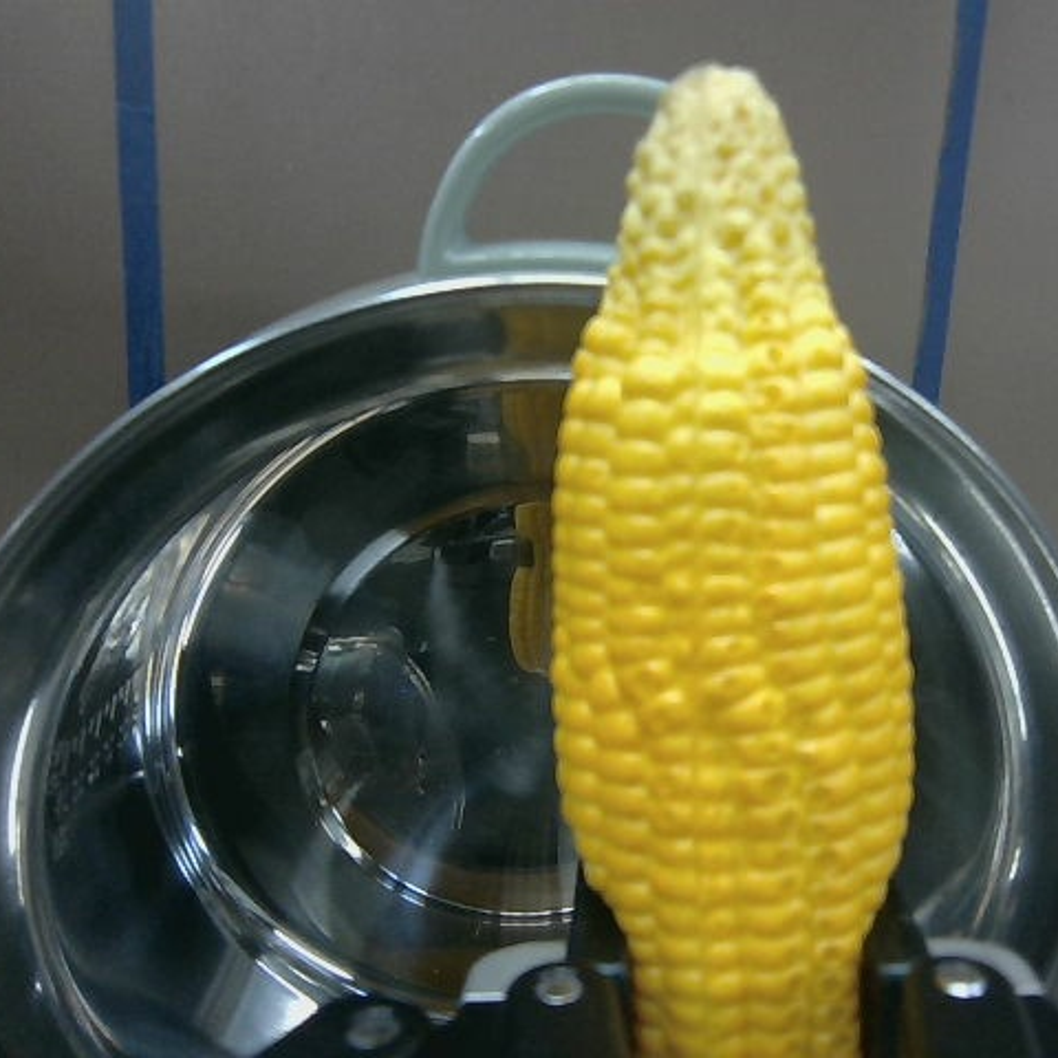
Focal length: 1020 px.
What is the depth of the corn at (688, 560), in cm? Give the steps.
Real span ≈ 4.4 cm
Endpoints: (554, 560), (895, 560)
Span in pixels = 895 − 554 = 341 px
Depth = focal length × real span / span in pixels = 1020 × 4.4 / 341 = 13.2 cm
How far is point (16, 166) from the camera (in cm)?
28.0
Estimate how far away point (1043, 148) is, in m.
0.33
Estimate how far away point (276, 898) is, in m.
0.28
